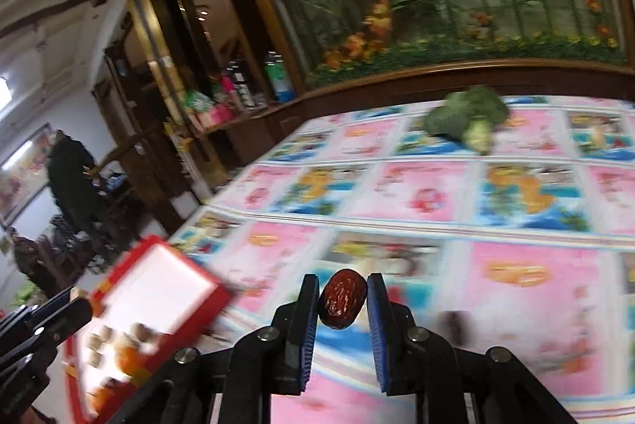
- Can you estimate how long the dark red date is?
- 2.7 cm
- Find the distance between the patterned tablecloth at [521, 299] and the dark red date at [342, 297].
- 14.3 cm
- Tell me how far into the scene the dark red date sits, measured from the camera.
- 10.9 cm
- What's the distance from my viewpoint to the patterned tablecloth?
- 16.0 cm
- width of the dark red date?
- 1.8 cm
